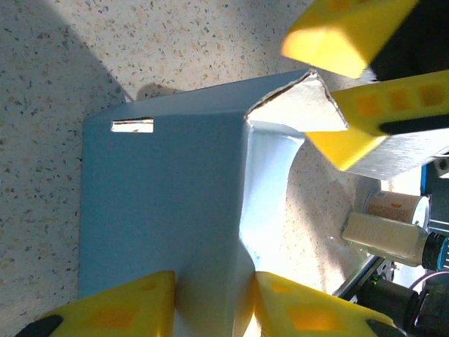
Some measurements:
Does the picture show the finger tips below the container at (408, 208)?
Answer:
yes
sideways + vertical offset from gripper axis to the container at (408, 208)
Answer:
0.260 meters right and 0.137 meters down
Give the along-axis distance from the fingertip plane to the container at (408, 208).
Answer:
0.264 meters
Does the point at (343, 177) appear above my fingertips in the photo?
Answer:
yes
